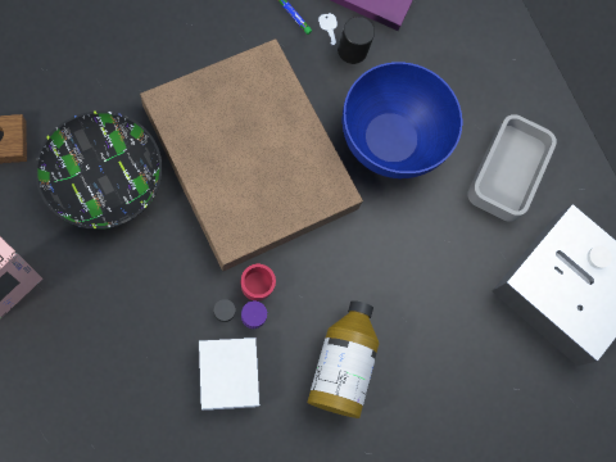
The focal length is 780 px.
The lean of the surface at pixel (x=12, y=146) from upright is 90°.
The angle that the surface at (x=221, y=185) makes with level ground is 0°.
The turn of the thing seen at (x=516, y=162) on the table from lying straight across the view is 64°.
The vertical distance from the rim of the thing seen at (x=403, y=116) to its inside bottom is 71 mm.
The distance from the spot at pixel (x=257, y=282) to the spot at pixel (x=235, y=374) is 127 mm.
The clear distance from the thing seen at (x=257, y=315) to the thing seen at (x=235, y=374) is 16 mm.
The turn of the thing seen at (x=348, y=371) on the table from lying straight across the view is 74°.
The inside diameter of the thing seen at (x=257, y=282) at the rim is 36 mm.
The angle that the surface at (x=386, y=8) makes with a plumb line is 90°.
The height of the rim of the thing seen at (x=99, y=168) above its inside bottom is 38 mm.
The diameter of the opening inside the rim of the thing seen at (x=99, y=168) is 154 mm.
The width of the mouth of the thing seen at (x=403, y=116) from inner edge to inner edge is 152 mm.
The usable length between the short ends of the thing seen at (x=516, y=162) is 126 mm.
